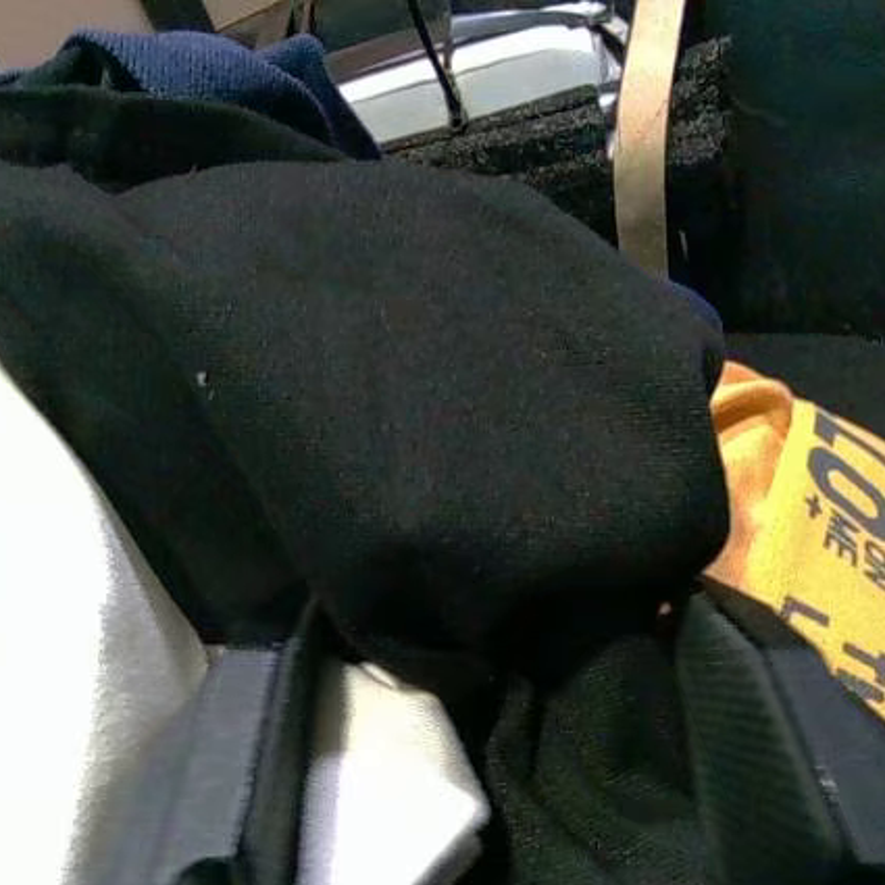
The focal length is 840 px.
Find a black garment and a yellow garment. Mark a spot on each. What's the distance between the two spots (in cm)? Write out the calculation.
Black garment: pixel (380, 384), depth ≈ 8.8 cm
Yellow garment: pixel (825, 494), depth ≈ 15.4 cm
Gap in the image plane ≈ 8.0 cm
Depth gap = 15.4 − 8.8 = 6.6 cm
Straight-line distance = √(gap in the image plane² + depth gap²) = √(8.0² + 6.6²) = 10.4 cm
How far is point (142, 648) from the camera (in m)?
0.086
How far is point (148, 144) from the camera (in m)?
0.129
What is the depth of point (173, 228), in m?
0.098
